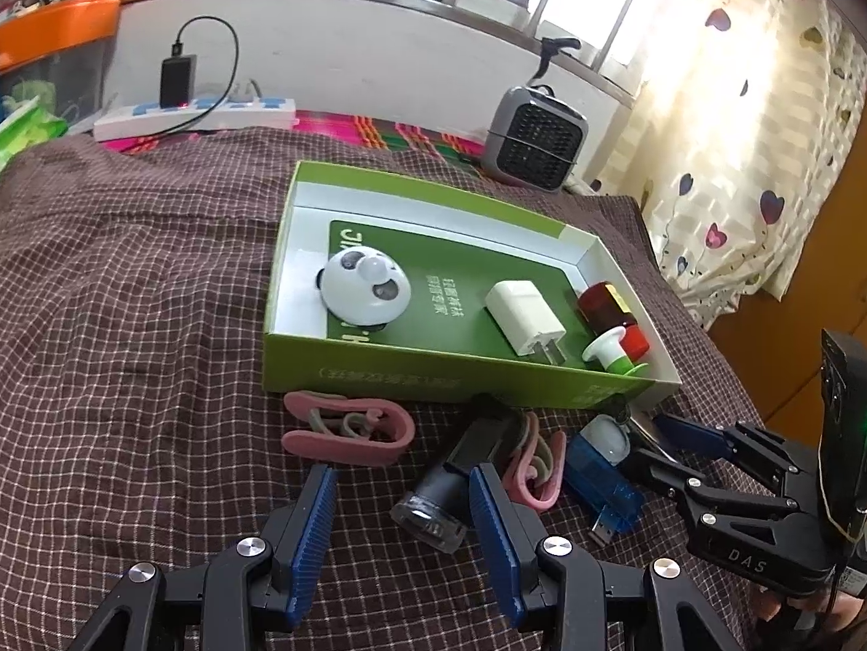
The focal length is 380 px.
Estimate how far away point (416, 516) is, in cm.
12.0
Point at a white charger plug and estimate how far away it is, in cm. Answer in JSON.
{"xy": [519, 308], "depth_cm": 19.8}
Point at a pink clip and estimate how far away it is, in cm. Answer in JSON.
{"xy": [382, 417], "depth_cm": 14.6}
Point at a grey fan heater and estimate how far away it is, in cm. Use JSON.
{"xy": [536, 136], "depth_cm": 36.3}
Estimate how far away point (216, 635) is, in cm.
4.9
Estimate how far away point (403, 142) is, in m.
0.424
